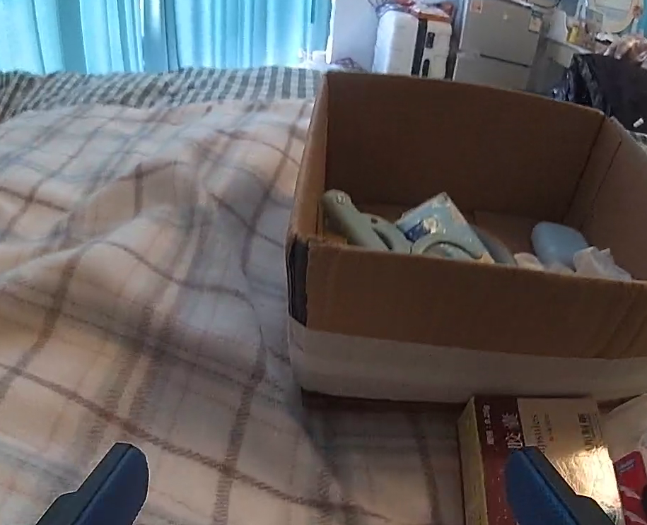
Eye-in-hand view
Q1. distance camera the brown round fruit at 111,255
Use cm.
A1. not found

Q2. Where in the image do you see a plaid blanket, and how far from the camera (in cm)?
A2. 95,301, 18.4 cm

